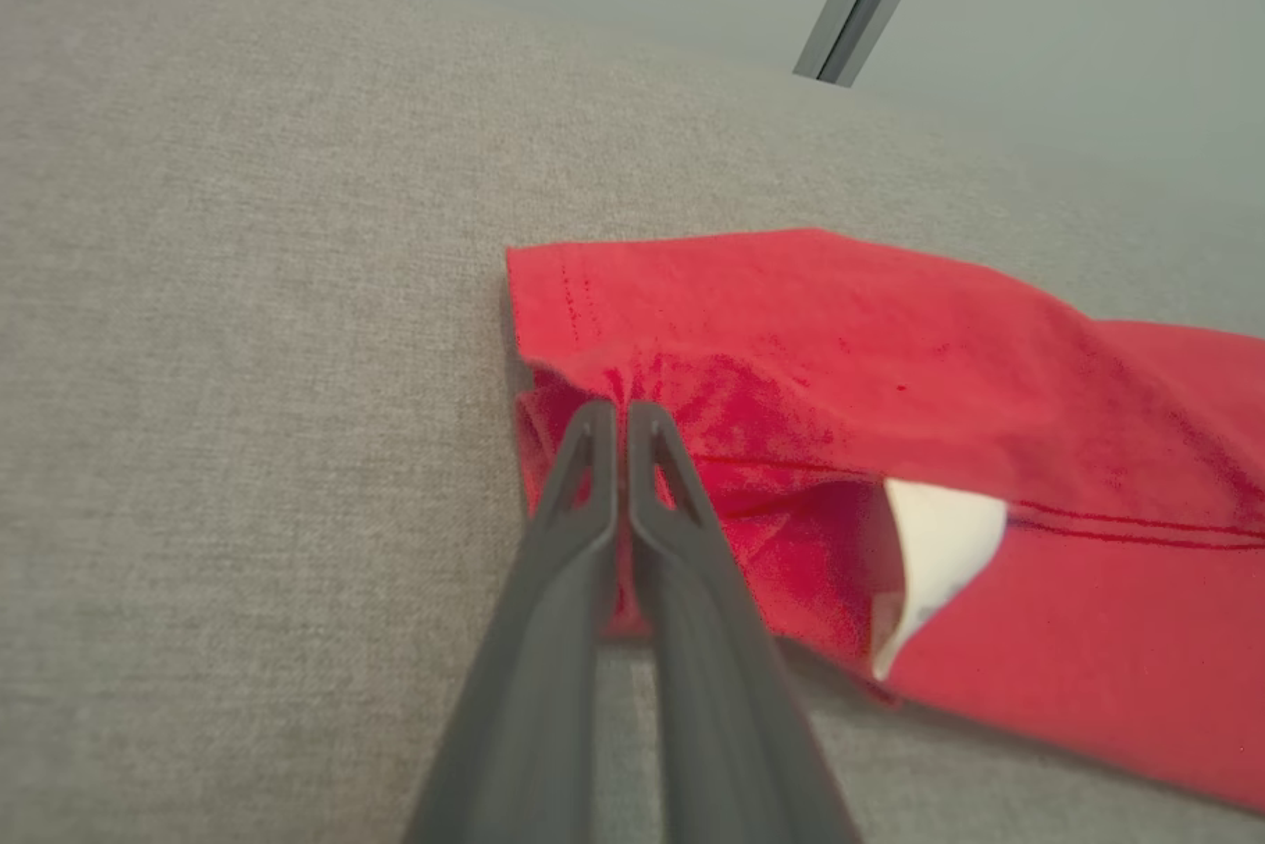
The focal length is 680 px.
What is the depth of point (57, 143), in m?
0.160
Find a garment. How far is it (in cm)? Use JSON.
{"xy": [1235, 619], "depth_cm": 14.6}
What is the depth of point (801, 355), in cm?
13.6
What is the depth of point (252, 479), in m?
0.120
